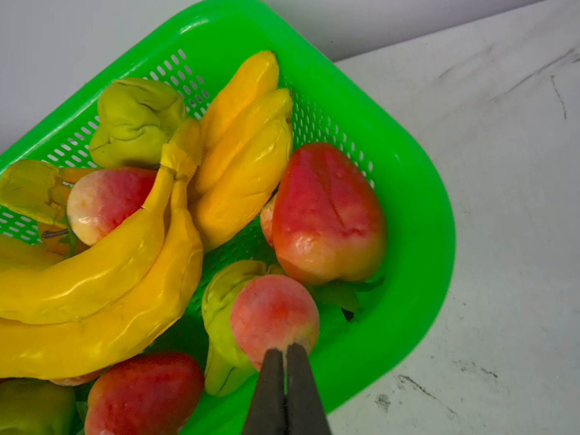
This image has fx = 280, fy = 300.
<question>Where along the depth axis is pixel <98, 52>, counting from the camera? Answer in inches.</question>
<answer>11.1</answer>
<question>how far is it pixel <102, 140> to pixel <118, 240>
Answer in inches.</question>
<answer>3.8</answer>
<question>Where along the depth axis is pixel <138, 191>, counting from the camera? Answer in inches.</question>
<answer>7.1</answer>
<question>Can you see whether pixel <290, 300> or pixel <102, 140> is farther from the camera?</question>
<answer>pixel <102, 140></answer>
<question>Is pixel <452, 172> in excess of 10 inches from the lens?</question>
<answer>no</answer>
<question>what depth is pixel <360, 342> at
Answer in inches.</question>
<answer>4.4</answer>
<question>How far is pixel <118, 240> from me, looking through this camera? Answer in inches.</question>
<answer>6.4</answer>
